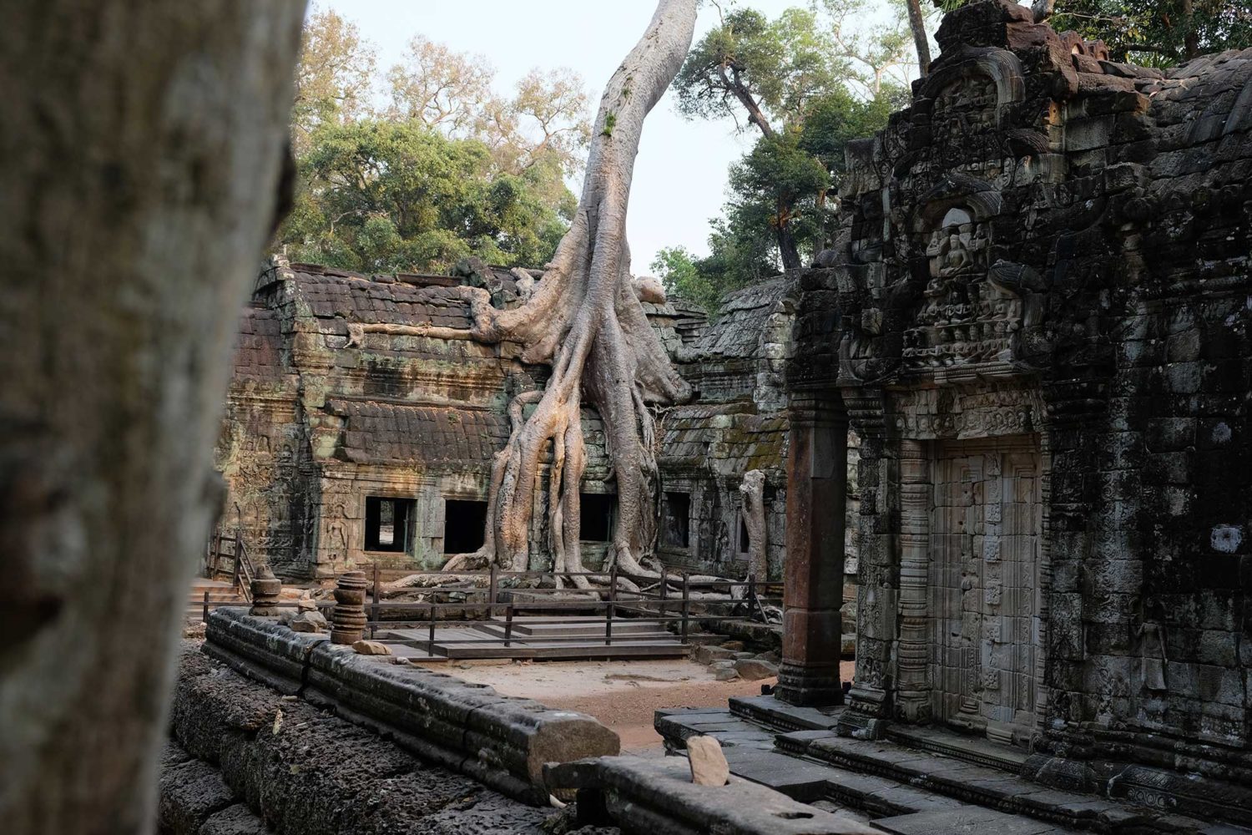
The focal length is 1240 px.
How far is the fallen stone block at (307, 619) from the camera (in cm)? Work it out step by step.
Edge pixels: (288, 624), (326, 620)
Physical size ≈ 35.6 cm
Size in pixels = √((326 - 288)² + (624 - 620)²) = 38 px
Depth = focal length · physical size / size in pixels = 1240 · 35.6 / 38 = 1161.7 cm
